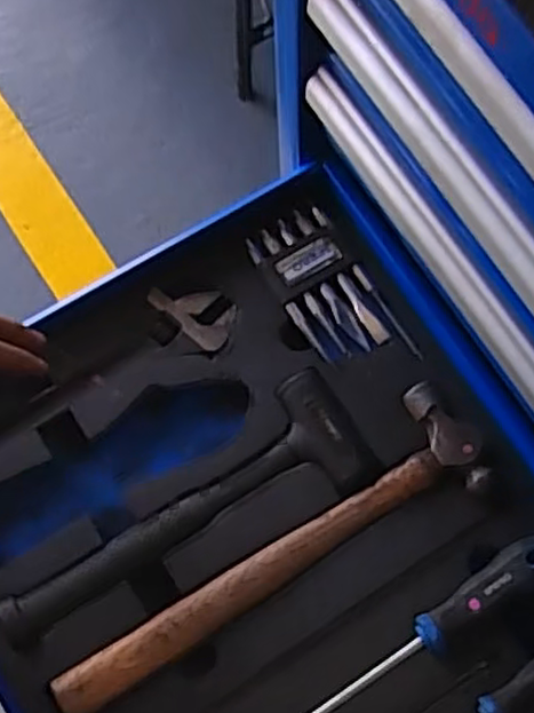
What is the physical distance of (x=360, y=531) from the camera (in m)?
0.541

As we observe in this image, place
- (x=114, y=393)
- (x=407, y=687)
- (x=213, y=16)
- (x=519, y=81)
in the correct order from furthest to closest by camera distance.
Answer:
(x=213, y=16)
(x=114, y=393)
(x=407, y=687)
(x=519, y=81)

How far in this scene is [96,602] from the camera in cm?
53.4

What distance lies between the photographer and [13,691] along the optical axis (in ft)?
1.674

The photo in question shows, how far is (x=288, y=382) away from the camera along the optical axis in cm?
57.4

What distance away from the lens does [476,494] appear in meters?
0.539

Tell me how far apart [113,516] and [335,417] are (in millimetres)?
173

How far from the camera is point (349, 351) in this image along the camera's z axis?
58.6 cm

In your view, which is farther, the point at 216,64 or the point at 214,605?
the point at 216,64

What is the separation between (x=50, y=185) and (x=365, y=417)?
38.55 inches

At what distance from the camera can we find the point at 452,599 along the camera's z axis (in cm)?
51.9

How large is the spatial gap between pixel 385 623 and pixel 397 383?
17.1cm

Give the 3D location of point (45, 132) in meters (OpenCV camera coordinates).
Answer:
(-0.371, -0.374, 1.415)

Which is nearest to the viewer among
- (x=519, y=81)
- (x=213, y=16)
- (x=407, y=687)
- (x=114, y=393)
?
(x=519, y=81)

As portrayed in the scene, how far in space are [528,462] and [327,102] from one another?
0.282m

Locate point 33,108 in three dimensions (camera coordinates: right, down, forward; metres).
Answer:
(-0.396, -0.420, 1.439)

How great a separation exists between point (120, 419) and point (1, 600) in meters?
0.146

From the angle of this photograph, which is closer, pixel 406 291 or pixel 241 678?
pixel 241 678

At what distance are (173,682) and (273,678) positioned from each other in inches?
2.61

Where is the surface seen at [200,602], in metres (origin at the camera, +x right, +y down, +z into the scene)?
(-0.044, 0.168, 0.526)

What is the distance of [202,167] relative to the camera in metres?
1.385

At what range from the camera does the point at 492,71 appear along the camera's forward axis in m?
0.332
